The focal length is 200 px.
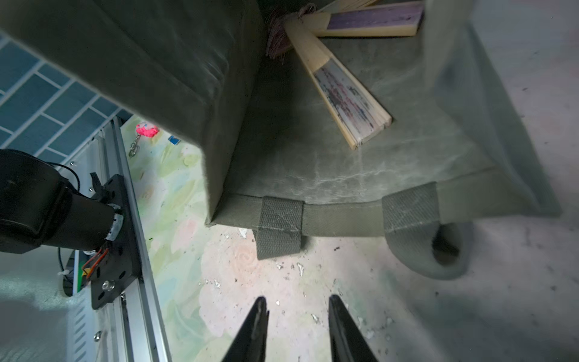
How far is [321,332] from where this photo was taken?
15.8cm

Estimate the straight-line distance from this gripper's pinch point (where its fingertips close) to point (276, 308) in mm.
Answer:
96

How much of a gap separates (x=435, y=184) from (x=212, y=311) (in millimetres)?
224

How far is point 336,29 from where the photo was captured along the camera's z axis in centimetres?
23.7

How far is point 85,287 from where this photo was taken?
0.283 meters

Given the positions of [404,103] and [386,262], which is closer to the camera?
[386,262]

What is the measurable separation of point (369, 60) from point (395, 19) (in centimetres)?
4.3

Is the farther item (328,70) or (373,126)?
(328,70)

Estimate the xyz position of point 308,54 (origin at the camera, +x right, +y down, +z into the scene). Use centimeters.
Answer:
(2.1, -14.6, 24.1)

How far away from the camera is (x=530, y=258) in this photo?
13.0cm

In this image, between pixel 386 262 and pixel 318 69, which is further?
pixel 318 69

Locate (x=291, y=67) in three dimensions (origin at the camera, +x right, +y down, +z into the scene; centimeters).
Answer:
(0.0, -14.0, 25.8)

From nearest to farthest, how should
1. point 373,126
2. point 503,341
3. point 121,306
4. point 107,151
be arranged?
point 503,341
point 373,126
point 121,306
point 107,151

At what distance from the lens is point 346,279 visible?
165mm

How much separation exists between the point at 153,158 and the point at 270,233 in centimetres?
28.3

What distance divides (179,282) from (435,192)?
26.4cm

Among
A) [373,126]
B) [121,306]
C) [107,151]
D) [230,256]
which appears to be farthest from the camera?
[107,151]

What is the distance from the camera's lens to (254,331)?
0.072m

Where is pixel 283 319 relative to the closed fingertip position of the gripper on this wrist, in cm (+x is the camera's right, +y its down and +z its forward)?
(-0.7, 5.4, 7.7)

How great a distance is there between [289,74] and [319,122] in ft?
0.275

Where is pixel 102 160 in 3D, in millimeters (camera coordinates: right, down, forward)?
(-381, -48, 408)

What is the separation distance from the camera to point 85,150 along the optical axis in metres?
0.458

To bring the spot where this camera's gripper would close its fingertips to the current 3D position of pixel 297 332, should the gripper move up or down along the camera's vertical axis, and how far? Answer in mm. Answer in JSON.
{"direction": "down", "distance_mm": 59}

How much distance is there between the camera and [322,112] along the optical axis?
0.218m

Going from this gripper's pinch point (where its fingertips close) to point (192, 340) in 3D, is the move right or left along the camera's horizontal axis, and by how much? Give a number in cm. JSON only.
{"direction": "left", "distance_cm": 9.7}

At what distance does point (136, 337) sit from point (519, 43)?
471 millimetres

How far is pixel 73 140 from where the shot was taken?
45.5 cm
